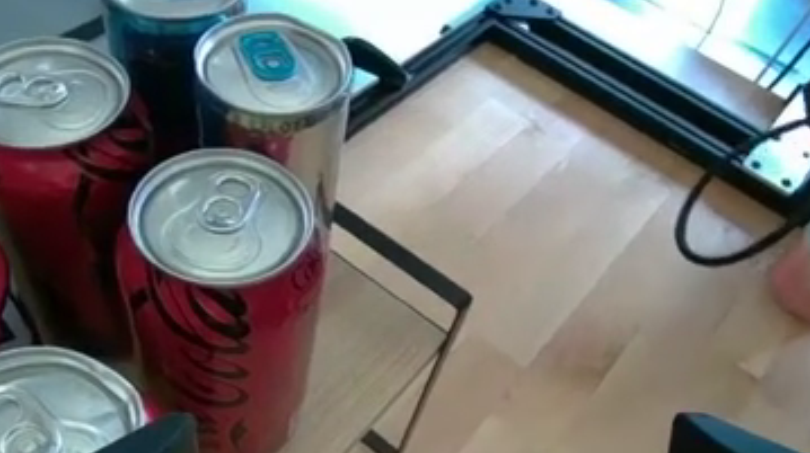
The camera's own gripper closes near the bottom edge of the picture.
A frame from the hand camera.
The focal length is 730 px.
The lateral move that lines the hand up with the red canned beverage at (219, 251) is 5.0 centimetres to the left.
Along where the gripper points, the separation between its tips and the red can at (48, 131) is 13.6 centimetres.
The remaining forward travel before the fingers are even with the red canned beverage at (219, 251) is 10.8 centimetres.
In its own frame, the gripper should go toward the red can at (48, 131) by 10.7 centimetres to the left and 3.2 centimetres up.
To bring the jaws onto the red canned beverage at (219, 251) vertically in the wrist view, the gripper should travel 0.1 centimetres up.
